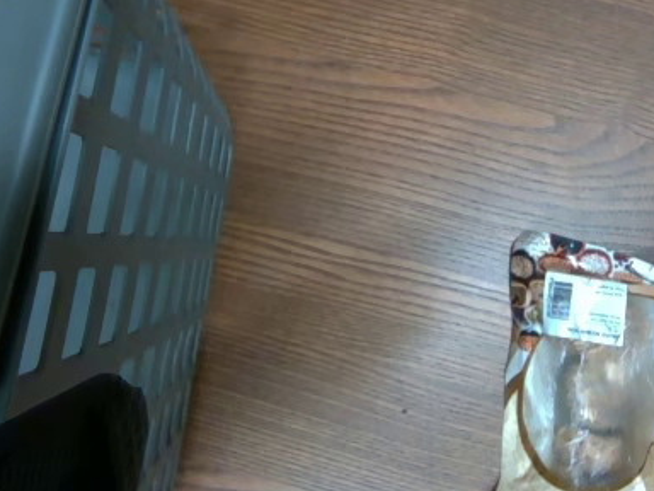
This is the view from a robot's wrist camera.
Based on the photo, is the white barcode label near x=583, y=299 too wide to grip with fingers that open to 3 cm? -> yes
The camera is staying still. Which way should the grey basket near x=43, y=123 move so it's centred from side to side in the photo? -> right
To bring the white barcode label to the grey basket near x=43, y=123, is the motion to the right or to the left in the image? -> left
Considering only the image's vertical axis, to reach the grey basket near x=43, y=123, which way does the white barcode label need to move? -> up
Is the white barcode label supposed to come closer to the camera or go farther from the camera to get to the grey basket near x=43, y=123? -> closer
